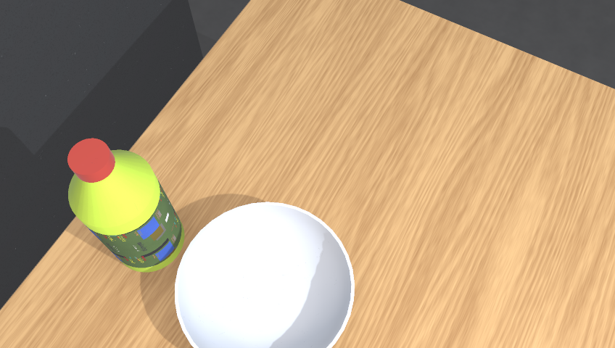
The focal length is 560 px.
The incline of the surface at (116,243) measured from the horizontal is 90°.
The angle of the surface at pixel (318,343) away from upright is 36°.
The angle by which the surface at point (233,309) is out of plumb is 86°.
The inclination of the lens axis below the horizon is 64°.
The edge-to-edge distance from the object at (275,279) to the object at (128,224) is 0.8 inches.
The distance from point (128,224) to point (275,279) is 6.3 inches.
